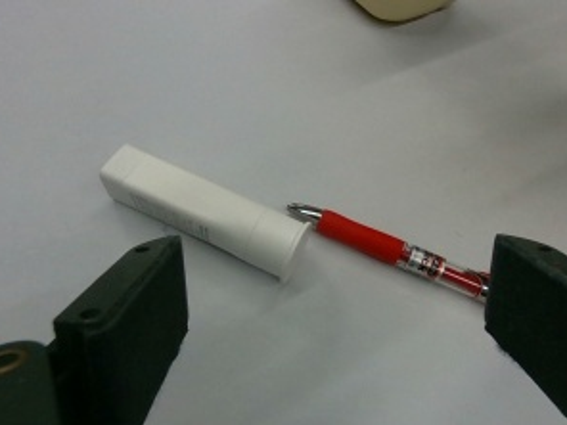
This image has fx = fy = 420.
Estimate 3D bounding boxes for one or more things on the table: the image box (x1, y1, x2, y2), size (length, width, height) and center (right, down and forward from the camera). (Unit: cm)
- beige plastic object: [100, 145, 310, 281]; [8.9, 2.2, 2.3]; [-3.4, 0.2, 17.8] cm

